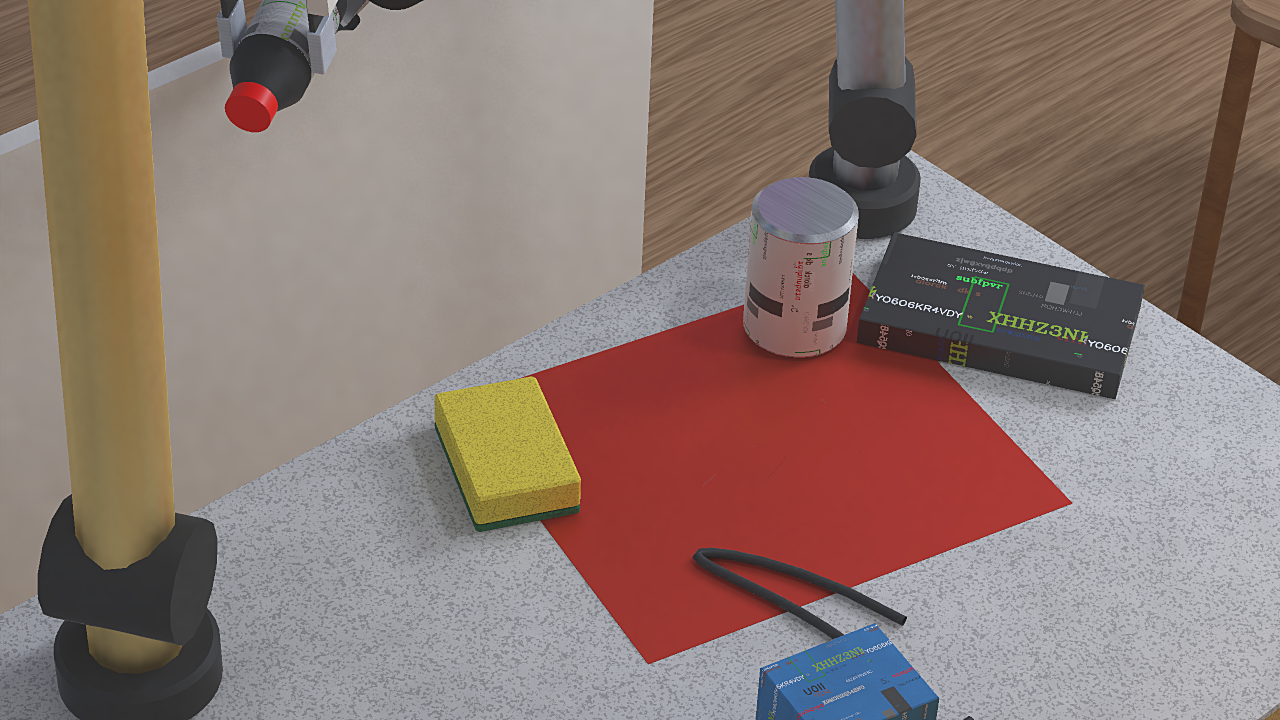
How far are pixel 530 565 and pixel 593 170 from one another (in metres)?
0.69

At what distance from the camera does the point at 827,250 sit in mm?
1970

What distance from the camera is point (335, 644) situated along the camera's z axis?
180.6cm

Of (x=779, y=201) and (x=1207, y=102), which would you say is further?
(x=1207, y=102)

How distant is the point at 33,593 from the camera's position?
7.459ft

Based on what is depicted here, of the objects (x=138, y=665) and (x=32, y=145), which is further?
(x=32, y=145)

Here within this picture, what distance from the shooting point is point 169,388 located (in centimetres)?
225.9

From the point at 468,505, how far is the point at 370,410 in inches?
22.19

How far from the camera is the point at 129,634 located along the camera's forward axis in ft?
5.62

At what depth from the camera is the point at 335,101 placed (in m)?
2.22

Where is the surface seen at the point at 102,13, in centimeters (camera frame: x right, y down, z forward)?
(-27.2, -17.6, 145.8)

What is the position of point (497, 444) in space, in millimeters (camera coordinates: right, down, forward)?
(-94, 56, 1907)

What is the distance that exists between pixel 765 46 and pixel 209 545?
1995mm

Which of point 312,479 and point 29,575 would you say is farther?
point 29,575

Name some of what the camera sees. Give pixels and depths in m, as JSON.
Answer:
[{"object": "can", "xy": [800, 267], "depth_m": 1.976}, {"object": "sponge", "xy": [507, 454], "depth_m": 1.900}]

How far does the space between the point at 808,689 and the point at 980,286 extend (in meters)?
0.52

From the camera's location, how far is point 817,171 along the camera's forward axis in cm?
214.6

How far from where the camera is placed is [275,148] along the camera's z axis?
2.20 meters
